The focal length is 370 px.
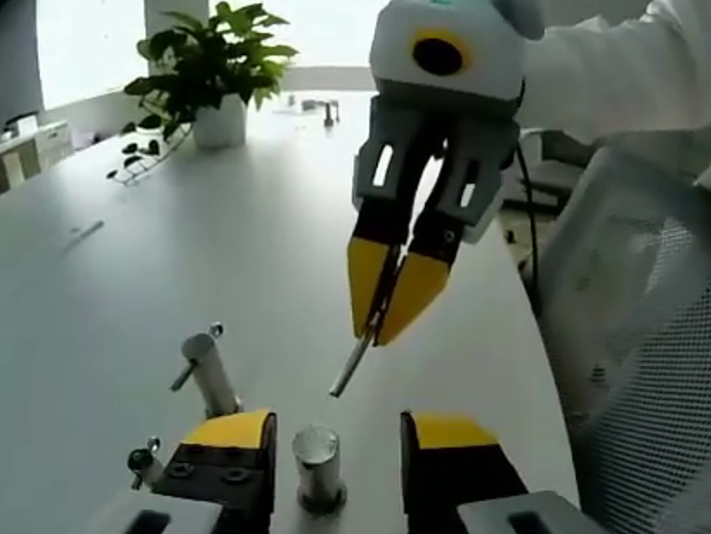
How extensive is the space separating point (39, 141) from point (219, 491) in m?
3.407

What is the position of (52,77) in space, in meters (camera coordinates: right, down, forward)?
(-3.181, -2.005, 2.500)

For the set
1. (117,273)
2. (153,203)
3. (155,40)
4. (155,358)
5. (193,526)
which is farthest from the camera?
(155,40)

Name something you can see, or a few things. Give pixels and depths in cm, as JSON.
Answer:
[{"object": "potted plant", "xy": [214, 73], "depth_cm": 67.6}, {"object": "bare upright metal pin", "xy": [318, 467], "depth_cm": 13.5}]

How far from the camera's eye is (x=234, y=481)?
7.1cm

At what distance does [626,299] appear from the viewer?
24.5 centimetres

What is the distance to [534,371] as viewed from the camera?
0.826 feet

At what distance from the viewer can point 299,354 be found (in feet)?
0.886

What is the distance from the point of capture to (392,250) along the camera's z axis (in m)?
0.174

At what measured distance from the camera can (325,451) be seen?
0.137 meters

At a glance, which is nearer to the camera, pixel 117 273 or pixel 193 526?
pixel 193 526

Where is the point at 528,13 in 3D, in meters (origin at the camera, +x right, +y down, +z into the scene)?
(0.082, -0.115, 0.126)

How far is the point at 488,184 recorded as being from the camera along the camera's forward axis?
0.550ft

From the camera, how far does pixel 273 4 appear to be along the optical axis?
6.571 feet

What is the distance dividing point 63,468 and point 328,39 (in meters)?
2.558

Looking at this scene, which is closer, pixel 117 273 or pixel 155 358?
pixel 155 358

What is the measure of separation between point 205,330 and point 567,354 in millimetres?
317

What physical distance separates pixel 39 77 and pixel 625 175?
4.768 metres
